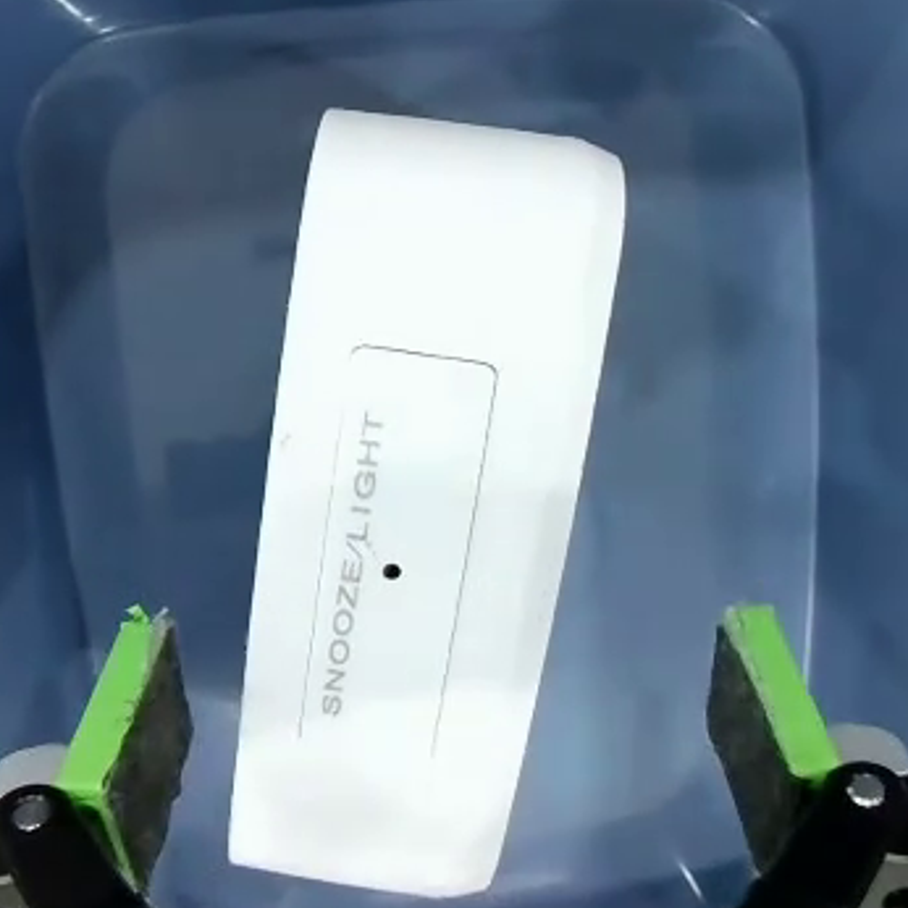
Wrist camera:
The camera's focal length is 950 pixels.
Planning a pinch grasp on the clock near <421, 518>: how wide is it in centimetres? Just the number. 4.7
